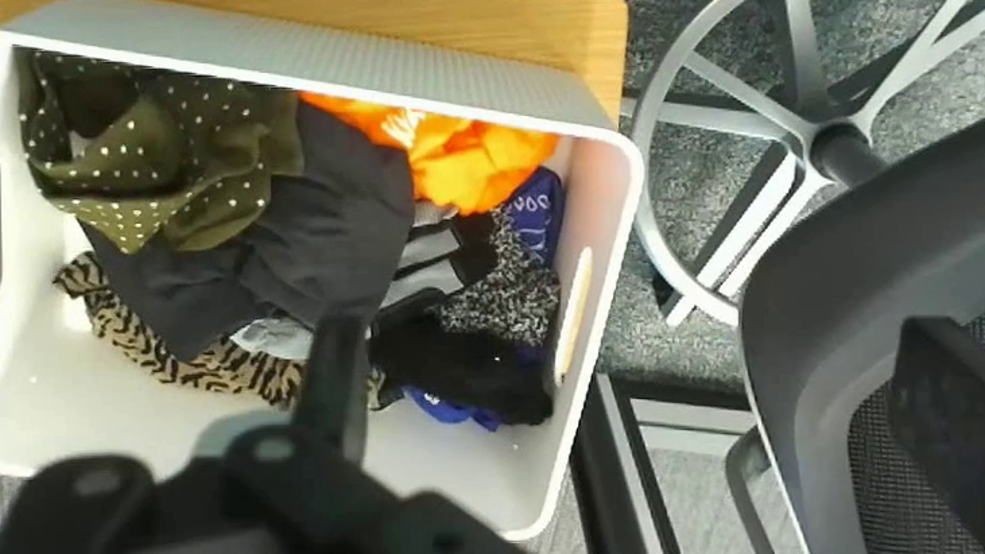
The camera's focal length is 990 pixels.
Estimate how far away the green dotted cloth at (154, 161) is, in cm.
58.8
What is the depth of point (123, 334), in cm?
75.2
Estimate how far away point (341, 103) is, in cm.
62.6
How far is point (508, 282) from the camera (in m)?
0.692
